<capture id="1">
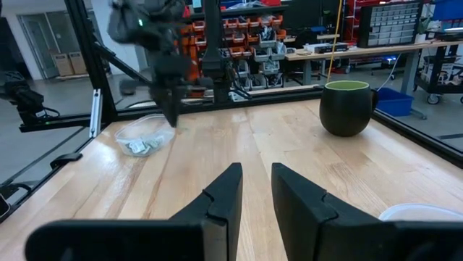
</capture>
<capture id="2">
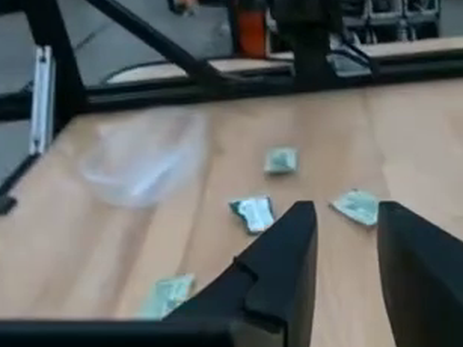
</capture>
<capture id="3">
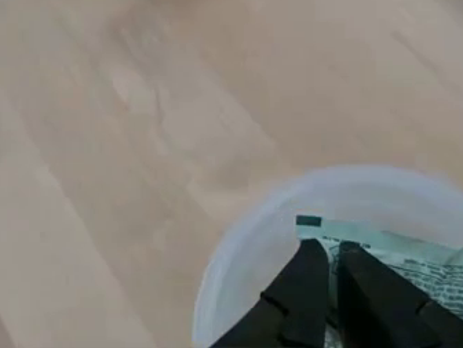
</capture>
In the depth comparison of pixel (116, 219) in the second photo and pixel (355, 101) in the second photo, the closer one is pixel (116, 219) in the second photo.
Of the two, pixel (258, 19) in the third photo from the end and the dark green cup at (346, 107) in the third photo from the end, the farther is pixel (258, 19) in the third photo from the end.
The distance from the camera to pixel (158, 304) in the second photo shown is 39 centimetres.
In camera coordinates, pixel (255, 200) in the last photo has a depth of 21 centimetres.
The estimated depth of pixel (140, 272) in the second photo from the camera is 43 centimetres.
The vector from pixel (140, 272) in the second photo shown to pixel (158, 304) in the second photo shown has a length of 5 centimetres.
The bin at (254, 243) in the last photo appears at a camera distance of 14 centimetres.
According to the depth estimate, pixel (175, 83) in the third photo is 24 centimetres from the camera.
